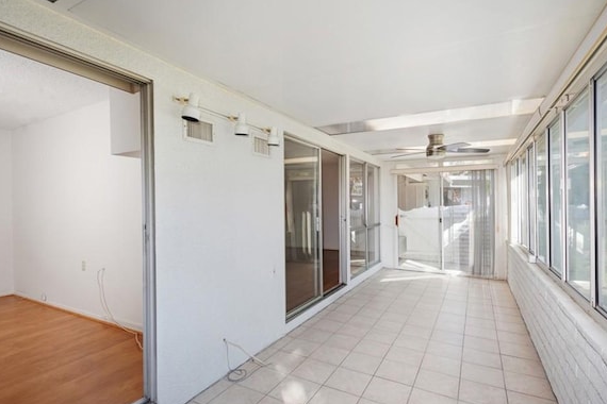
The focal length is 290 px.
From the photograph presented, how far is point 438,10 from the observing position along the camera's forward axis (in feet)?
4.77

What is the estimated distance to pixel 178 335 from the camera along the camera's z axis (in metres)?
2.07

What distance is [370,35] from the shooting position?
66.5 inches

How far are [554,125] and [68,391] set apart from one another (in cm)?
457

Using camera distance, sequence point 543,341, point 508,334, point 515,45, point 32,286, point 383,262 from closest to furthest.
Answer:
point 515,45
point 543,341
point 508,334
point 32,286
point 383,262

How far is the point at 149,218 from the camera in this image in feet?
6.42

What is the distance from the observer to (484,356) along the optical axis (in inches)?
104

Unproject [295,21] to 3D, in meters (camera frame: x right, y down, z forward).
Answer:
(-0.04, -0.95, 1.57)

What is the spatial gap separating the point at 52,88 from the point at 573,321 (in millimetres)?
4709

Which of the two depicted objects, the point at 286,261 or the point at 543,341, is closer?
the point at 543,341

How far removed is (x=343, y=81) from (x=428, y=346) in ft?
8.64

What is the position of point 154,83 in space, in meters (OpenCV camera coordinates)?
(-0.99, -0.80, 2.01)

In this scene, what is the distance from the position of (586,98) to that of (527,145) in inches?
71.4

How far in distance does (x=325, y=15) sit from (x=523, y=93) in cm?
208

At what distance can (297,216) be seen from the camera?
142 inches

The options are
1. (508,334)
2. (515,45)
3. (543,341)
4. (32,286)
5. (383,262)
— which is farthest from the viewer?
(383,262)

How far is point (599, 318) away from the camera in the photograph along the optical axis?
1.56 meters

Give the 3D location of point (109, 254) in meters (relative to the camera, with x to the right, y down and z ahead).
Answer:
(-2.28, 0.62, 3.50)

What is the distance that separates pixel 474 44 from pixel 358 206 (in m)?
3.82

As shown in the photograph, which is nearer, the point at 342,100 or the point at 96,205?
the point at 342,100

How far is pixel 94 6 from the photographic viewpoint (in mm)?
1490

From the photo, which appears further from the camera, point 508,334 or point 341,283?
point 341,283

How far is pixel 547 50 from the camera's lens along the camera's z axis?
1.83 meters
